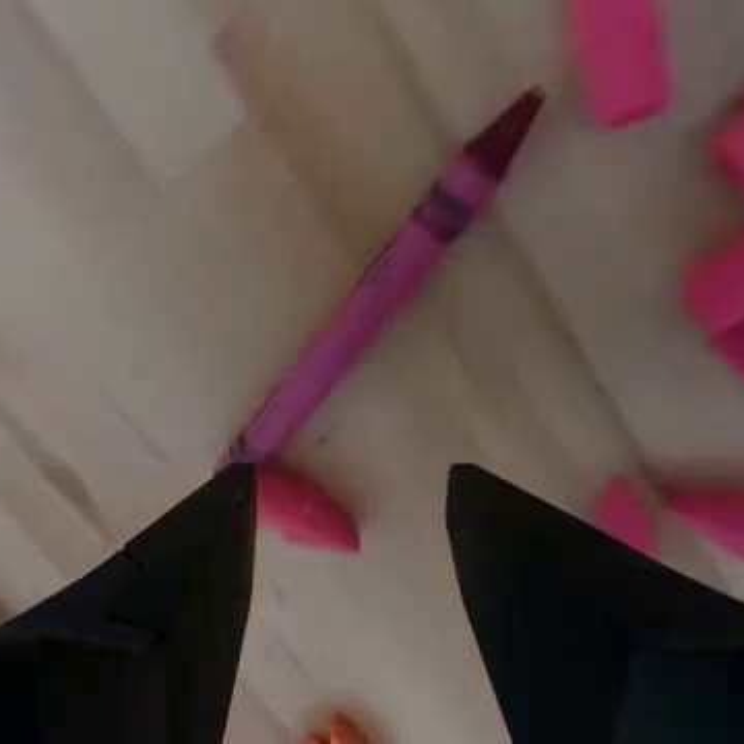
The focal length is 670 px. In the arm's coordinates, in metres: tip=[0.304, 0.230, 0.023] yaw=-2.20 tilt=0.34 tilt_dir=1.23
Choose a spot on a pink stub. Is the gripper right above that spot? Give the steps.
Pink stub: at (308, 513)
Where the gripper would land: (394, 427)
Error right in the picture ≈ -0.015 m
Error up in the picture ≈ -0.018 m
Picture right, in the arm's axes = (cos(yaw), sin(yaw)) = (cos(-2.20), sin(-2.20)) = (-0.589, -0.808)
Picture up, in the arm's axes = (-sin(yaw), cos(yaw)) = (0.808, -0.589)
Move = error right × picture right + error up × picture up = -0.015 × (-0.589, -0.808) + (-0.018) × (0.808, -0.589) = (-0.006, 0.023) m
Target = tip + move = (0.304, 0.230) + (-0.006, 0.023) = (0.298, 0.253) m
Distance to move = √((-0.006)² + 0.023²) = 0.024 m
Lined up (within 0.02 m)? 0.024 ≥ 0.02, so no
